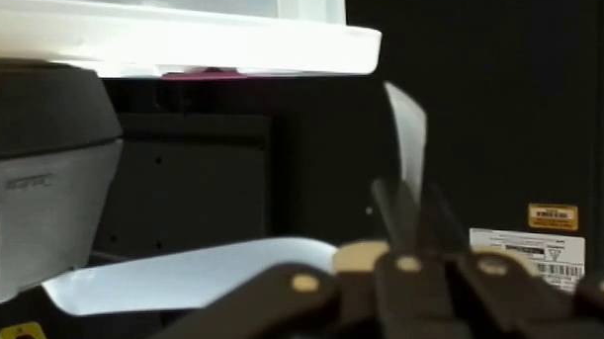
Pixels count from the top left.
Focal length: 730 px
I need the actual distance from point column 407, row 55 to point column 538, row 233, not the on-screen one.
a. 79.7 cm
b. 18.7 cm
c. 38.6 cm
b

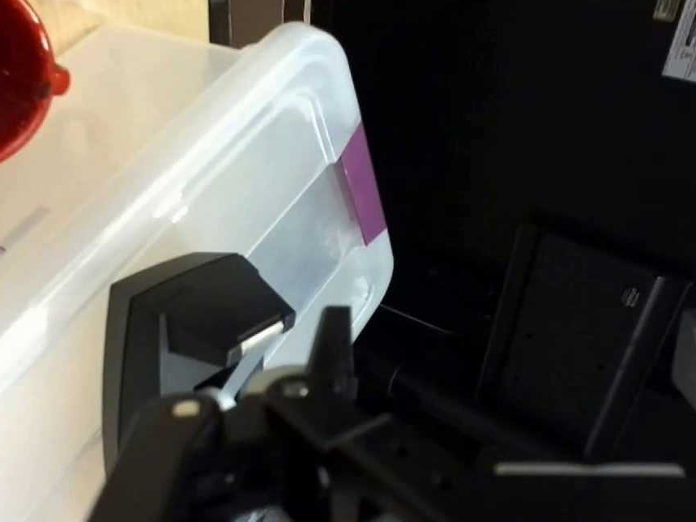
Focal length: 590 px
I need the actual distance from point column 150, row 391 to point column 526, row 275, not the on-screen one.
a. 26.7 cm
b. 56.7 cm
b

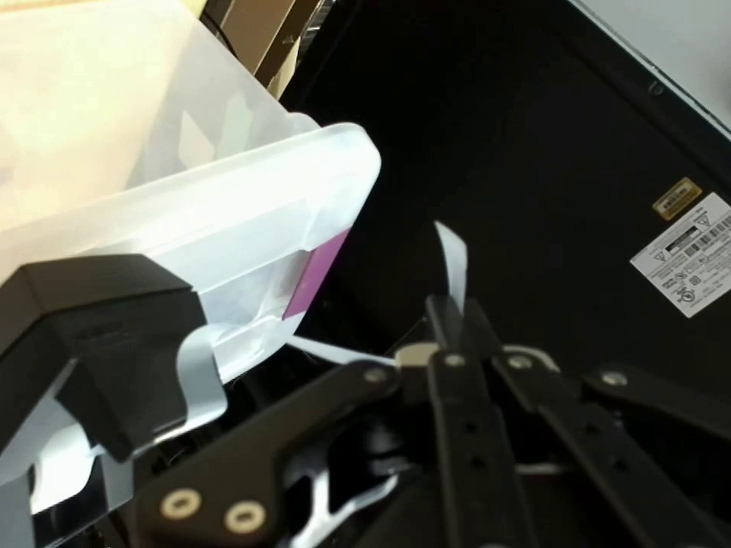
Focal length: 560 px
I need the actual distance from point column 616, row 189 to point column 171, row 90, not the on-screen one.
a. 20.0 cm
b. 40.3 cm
b

